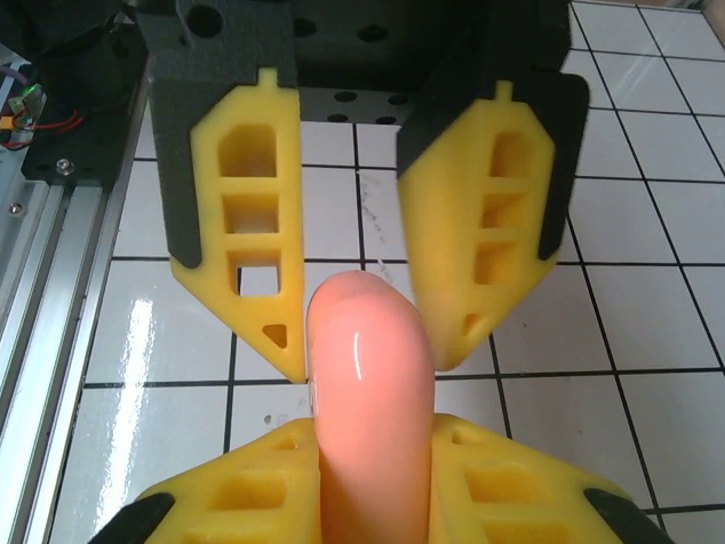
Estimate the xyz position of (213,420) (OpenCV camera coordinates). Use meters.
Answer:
(-0.102, 0.101, 0.307)

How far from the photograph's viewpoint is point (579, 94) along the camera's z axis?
0.313ft

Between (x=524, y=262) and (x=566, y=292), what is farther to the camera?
(x=566, y=292)

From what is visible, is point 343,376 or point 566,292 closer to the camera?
point 343,376

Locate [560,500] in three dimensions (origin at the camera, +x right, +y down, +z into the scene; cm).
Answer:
(2.6, 3.0, 5.9)

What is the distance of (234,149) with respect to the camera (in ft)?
0.282

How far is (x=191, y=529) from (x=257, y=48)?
0.251 ft

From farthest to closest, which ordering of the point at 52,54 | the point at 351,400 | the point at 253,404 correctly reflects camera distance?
the point at 52,54
the point at 253,404
the point at 351,400

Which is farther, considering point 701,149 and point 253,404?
point 701,149

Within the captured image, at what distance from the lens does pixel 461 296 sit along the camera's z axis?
0.334 feet

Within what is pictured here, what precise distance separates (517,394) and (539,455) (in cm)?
29.3

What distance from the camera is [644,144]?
489 millimetres

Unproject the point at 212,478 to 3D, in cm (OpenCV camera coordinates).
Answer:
(-2.3, 3.1, 6.7)

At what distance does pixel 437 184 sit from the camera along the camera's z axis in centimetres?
11.1

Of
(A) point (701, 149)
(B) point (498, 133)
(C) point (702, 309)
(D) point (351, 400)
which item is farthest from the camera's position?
(A) point (701, 149)

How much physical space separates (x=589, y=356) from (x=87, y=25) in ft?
1.526

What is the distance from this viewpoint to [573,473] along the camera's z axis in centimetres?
6.5

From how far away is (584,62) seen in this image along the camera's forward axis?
0.543 meters

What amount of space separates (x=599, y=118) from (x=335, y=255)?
34.9 centimetres

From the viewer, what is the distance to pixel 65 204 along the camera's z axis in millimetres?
367

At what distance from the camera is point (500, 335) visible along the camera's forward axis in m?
0.363

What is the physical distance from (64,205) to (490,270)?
0.381 metres

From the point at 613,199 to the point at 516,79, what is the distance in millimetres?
418
